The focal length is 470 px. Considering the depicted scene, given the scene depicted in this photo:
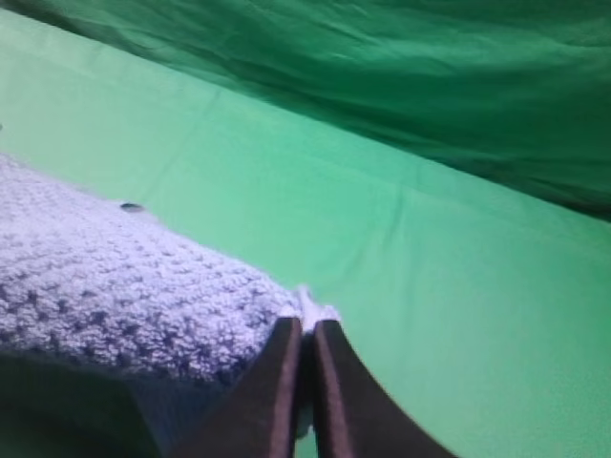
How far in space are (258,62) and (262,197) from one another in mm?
174

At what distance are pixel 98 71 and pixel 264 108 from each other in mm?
194

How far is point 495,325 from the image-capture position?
0.410 meters

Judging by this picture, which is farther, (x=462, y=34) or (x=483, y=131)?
(x=483, y=131)

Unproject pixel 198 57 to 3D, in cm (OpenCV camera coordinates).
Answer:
(-12.7, -19.2, 56.7)

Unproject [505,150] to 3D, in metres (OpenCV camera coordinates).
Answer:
(0.209, -0.070, 0.494)

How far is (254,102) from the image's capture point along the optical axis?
53.1 cm

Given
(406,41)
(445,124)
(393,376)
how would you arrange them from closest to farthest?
1. (393,376)
2. (406,41)
3. (445,124)

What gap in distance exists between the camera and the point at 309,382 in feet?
0.372

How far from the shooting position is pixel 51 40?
56.1 cm

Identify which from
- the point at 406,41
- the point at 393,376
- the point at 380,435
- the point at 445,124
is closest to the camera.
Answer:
the point at 380,435

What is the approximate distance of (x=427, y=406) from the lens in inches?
14.54

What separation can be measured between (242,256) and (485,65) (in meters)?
0.278

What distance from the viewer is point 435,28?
1.382ft

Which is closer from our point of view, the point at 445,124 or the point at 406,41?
the point at 406,41

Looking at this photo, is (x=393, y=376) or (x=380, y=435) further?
(x=393, y=376)

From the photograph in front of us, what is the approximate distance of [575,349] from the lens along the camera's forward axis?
0.403 m

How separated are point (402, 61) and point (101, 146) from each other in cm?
31.1

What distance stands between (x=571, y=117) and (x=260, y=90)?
0.326 metres

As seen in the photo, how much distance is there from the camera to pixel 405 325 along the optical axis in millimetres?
403

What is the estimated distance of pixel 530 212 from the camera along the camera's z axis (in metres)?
0.477

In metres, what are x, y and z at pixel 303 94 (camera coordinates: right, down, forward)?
(-0.001, -0.143, 0.547)

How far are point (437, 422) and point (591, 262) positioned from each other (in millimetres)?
222
